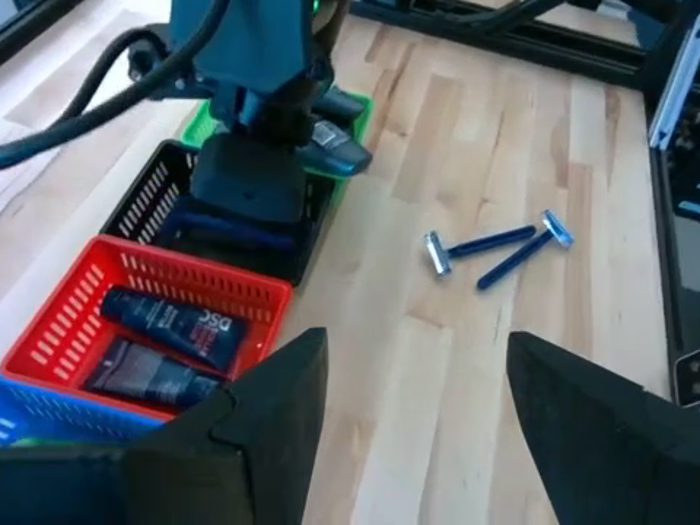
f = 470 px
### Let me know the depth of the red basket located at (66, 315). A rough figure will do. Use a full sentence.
The scene depth at the red basket located at (66, 315) is 14 in.

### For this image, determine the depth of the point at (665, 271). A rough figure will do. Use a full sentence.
The picture puts the point at (665, 271) at a depth of 19 in.

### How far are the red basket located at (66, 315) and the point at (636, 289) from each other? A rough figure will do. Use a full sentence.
The point at (636, 289) lies at a distance from the red basket located at (66, 315) of about 20 in.

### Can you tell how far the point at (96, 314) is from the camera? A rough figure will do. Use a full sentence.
The point at (96, 314) has a depth from the camera of 15 in.

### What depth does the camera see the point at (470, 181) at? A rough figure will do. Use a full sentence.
Relative to the camera, the point at (470, 181) sits at a depth of 20 in.

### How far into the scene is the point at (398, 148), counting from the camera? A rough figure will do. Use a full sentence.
The camera is separated from the point at (398, 148) by 21 in.

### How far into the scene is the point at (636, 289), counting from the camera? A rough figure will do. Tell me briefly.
The point at (636, 289) sits 19 in from the camera.

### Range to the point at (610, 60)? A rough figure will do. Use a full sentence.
The point at (610, 60) lies at roughly 24 in from the camera.

